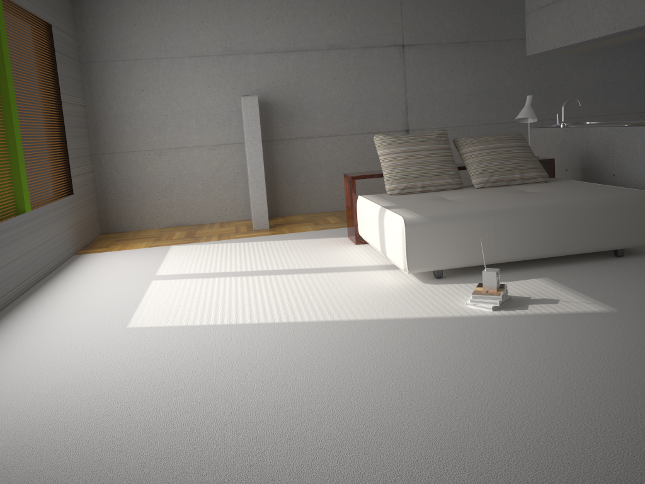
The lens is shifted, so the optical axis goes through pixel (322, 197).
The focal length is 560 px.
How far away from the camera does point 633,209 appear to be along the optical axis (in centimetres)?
444

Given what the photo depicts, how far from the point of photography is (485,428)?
2.22 meters

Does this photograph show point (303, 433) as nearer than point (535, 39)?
Yes

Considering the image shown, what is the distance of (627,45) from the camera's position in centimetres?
858

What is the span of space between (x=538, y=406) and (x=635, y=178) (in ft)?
13.3

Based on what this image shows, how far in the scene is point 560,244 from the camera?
4372mm

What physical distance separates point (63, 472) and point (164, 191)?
5.85 meters

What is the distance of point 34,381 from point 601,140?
5739 mm

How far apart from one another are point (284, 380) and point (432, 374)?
0.73 meters

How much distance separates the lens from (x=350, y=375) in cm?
278

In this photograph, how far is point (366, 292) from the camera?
4.12m

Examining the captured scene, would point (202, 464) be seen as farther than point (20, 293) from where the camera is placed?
No

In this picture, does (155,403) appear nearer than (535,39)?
Yes

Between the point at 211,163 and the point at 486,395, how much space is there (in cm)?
594

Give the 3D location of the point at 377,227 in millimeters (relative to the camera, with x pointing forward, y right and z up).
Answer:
(4879, 483, -261)

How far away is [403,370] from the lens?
9.17 ft

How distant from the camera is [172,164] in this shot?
25.3ft

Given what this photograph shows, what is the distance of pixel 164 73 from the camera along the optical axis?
298 inches

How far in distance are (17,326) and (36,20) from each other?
410 cm

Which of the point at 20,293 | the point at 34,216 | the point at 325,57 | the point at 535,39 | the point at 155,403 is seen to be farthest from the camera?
the point at 325,57

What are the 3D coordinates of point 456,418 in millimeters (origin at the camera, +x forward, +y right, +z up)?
(2314, 559, -917)

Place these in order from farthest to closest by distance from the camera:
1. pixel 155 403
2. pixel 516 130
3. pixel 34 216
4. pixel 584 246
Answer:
pixel 516 130 > pixel 34 216 > pixel 584 246 > pixel 155 403

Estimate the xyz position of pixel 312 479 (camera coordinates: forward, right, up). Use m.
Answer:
(1.98, -0.03, -1.00)
